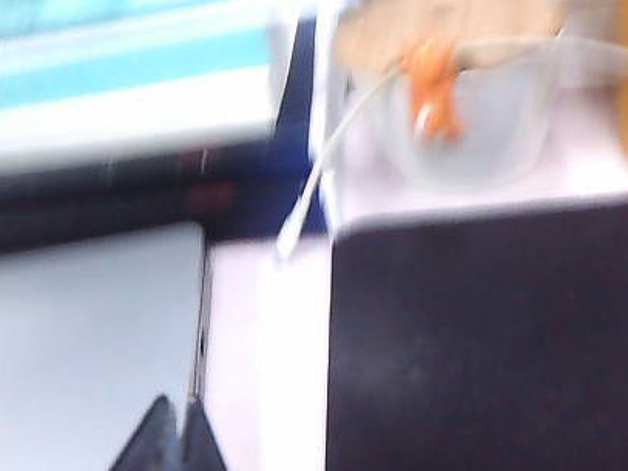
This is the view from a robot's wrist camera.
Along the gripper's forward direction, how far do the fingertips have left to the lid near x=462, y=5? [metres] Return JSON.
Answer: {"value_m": 0.256}
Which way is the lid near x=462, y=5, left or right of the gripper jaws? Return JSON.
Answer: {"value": "right"}
